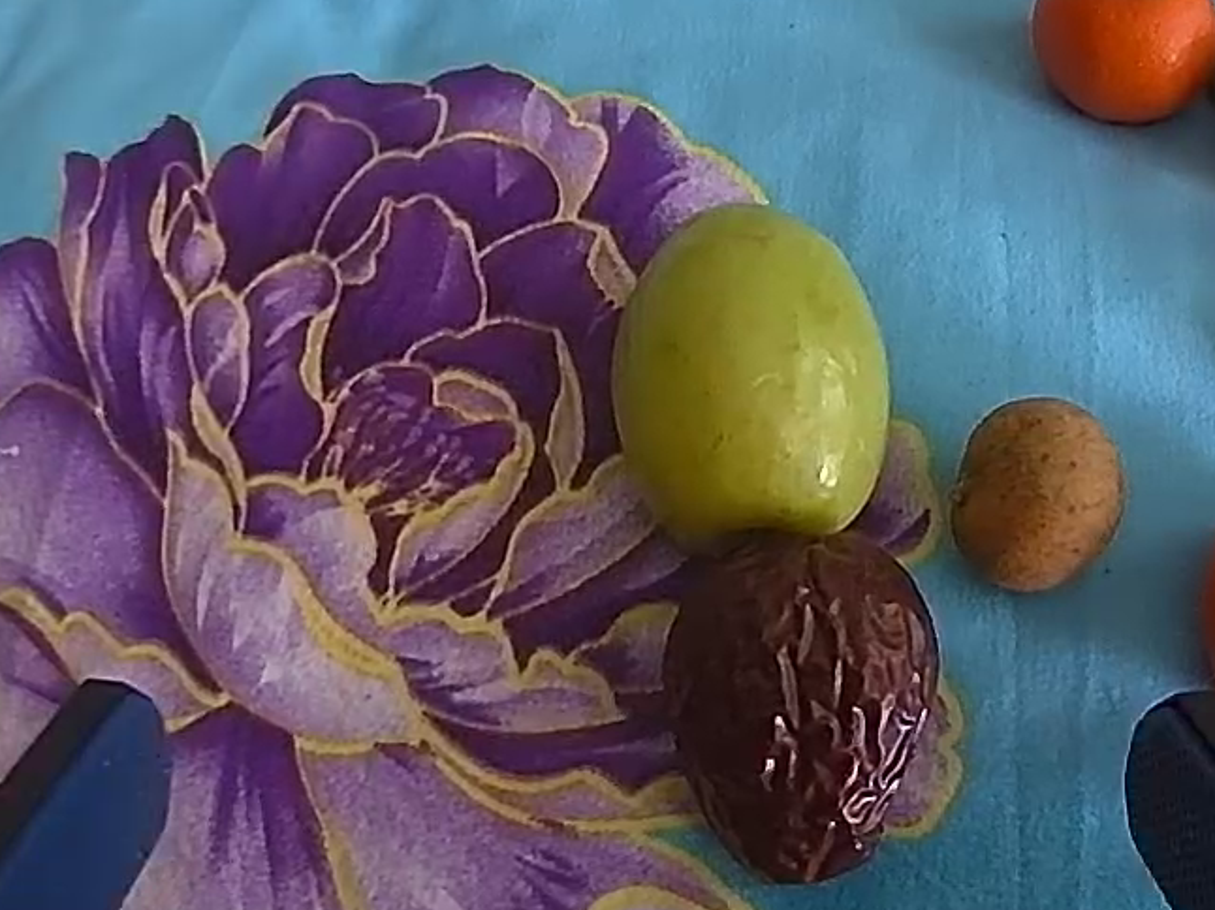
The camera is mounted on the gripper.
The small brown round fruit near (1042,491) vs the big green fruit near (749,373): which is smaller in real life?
the small brown round fruit

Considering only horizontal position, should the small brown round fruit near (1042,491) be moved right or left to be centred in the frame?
left

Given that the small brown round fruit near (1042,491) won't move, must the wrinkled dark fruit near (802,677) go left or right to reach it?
right

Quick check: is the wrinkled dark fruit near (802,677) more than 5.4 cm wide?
no

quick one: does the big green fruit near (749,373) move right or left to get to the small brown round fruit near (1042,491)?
right

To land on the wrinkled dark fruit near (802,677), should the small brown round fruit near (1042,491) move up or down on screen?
down

